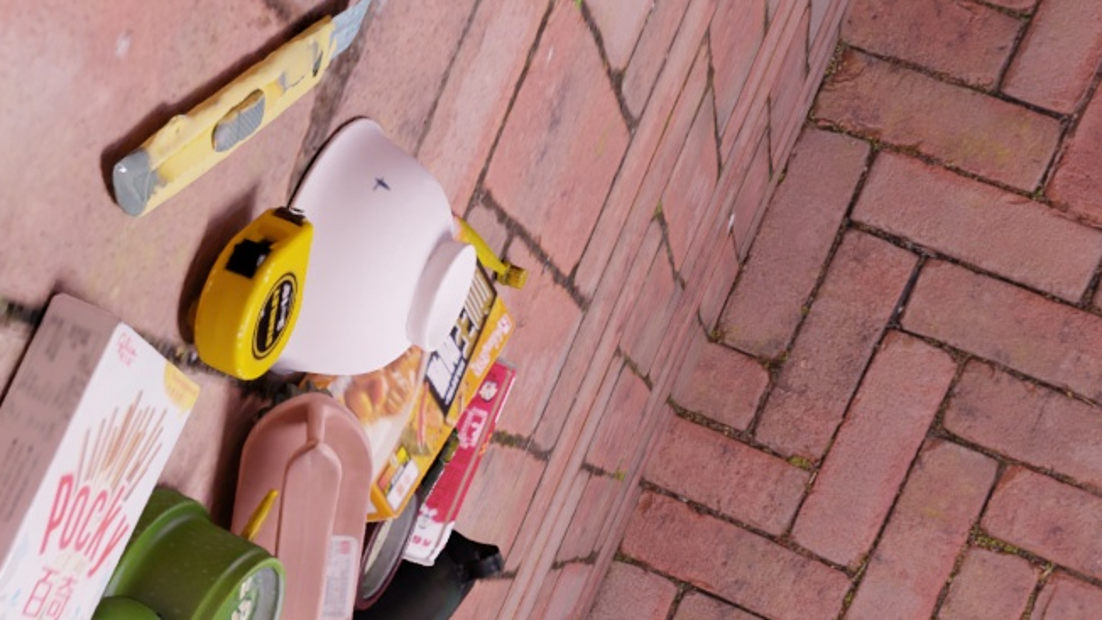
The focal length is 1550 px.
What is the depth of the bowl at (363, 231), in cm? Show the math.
Endpoints: (364, 117), (364, 374)
Actual size: about 11.2 cm
Size in the image = 374 - 117 = 257 px
Depth = focal length * actual size / size in the image = 1550 * 11.2 / 257 = 67.5 cm
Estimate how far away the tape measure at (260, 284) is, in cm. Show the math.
Endpoints: (289, 208), (217, 371)
Actual size: about 6.8 cm
Size in the image = sqrt((289 - 217)^2 + (371 - 208)^2) = 178 px
Depth = focal length * actual size / size in the image = 1550 * 6.8 / 178 = 59.2 cm
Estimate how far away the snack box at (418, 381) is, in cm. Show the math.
Endpoints: (458, 218), (372, 520)
Actual size: about 15.6 cm
Size in the image = sqrt((458 - 372)^2 + (520 - 218)^2) = 314 px
Depth = focal length * actual size / size in the image = 1550 * 15.6 / 314 = 77.0 cm
